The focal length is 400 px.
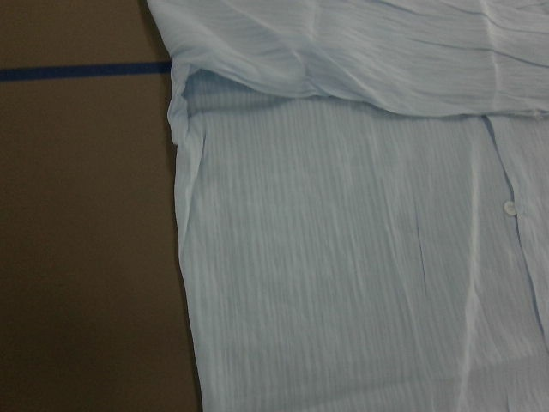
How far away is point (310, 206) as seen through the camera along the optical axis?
27.7cm

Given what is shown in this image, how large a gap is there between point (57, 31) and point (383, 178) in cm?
24.5

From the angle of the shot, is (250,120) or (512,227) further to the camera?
(512,227)

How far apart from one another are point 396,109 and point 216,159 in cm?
14.7

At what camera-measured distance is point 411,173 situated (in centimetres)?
30.5

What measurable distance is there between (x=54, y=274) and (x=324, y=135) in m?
0.198

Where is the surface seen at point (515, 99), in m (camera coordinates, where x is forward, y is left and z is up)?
(0.342, -0.206, 0.093)

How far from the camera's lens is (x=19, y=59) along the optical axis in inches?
9.86

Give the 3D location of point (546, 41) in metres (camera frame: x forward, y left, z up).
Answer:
(0.361, -0.248, 0.152)

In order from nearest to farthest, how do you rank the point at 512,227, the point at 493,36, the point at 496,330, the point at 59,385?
the point at 59,385 < the point at 496,330 < the point at 512,227 < the point at 493,36

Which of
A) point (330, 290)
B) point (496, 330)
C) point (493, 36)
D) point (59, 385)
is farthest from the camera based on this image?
point (493, 36)

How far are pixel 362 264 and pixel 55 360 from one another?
0.644 feet

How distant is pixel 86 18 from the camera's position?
0.869 feet

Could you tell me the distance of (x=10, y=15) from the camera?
0.832 feet

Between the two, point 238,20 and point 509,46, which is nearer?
point 238,20

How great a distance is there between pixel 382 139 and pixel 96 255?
0.215 meters

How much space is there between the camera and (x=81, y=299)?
0.231 metres

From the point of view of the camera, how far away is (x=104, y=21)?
267 mm

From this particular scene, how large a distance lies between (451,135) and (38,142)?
0.983 ft

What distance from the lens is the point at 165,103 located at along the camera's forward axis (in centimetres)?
26.7

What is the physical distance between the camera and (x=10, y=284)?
22.6 centimetres

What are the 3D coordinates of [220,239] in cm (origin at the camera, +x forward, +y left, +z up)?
(25.5, 3.5, -2.0)

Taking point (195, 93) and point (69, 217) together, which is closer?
point (69, 217)
